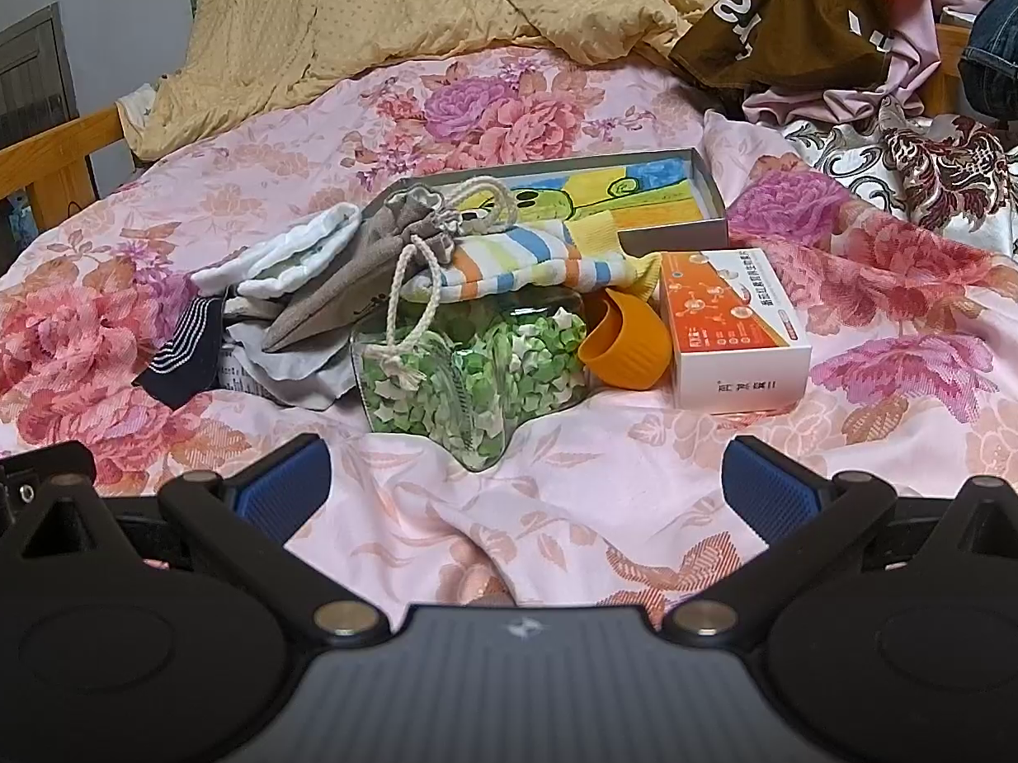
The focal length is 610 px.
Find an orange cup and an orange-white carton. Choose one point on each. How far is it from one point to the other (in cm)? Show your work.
Orange cup: pixel (623, 347), depth ~ 33.0 cm
Orange-white carton: pixel (738, 327), depth ~ 33.0 cm
Difference in the image plane ~ 6.7 cm
Depth difference = 33.0 - 33.0 = 0.0 cm
Straight-line distance = sqrt(difference in the image plane**2 + depth difference**2) = sqrt(6.7**2 + 0.0**2) = 6.7 cm
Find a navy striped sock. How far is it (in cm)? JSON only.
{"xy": [186, 351], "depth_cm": 37.4}
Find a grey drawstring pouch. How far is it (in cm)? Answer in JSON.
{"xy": [355, 280], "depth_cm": 33.8}
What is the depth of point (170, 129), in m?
0.80
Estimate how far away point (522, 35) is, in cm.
88.4
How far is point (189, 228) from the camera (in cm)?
53.2
